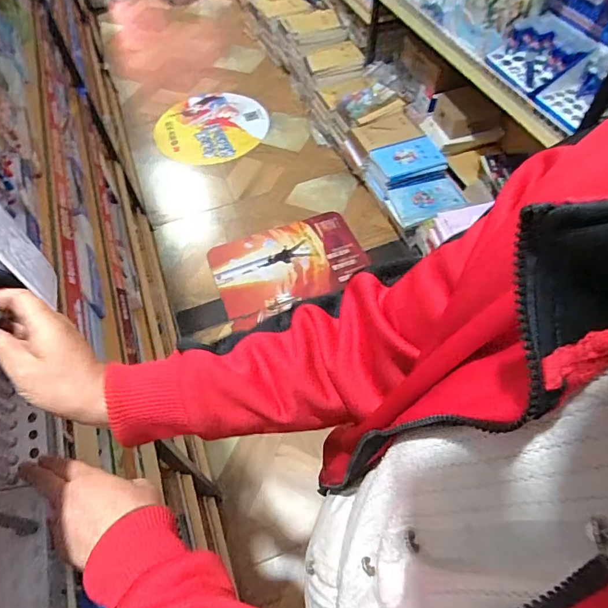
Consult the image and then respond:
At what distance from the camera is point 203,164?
6.820 ft

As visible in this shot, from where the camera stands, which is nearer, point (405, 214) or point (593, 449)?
point (593, 449)

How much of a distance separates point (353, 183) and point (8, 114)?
4.560 ft

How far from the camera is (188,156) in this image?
2.111 metres

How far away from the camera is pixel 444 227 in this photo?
136.3 centimetres

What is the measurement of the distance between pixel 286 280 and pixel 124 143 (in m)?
1.012

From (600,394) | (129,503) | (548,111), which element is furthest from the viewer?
(548,111)

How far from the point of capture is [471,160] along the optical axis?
1650 mm

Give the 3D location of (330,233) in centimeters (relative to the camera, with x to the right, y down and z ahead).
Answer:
(10.4, -28.3, 176.0)

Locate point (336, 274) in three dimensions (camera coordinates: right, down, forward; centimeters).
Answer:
(12.3, -11.1, 166.6)

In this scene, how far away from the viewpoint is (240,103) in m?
2.278

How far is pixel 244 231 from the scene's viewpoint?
183.2 cm

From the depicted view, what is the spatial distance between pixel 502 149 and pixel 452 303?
1.634 metres

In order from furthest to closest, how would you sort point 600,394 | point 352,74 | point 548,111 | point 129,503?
point 352,74, point 548,111, point 129,503, point 600,394

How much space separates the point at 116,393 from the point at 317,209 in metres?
1.632

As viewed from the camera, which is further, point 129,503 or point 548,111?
point 548,111

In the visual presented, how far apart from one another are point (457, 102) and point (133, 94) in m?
1.754

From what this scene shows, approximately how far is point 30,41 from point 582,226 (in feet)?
4.080

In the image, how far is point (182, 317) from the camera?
5.103 ft

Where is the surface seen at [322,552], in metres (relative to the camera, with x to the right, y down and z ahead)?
(0.017, 0.233, 0.403)

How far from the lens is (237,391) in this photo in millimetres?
344

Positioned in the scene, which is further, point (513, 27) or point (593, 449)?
point (513, 27)

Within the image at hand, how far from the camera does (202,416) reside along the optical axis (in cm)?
34.8
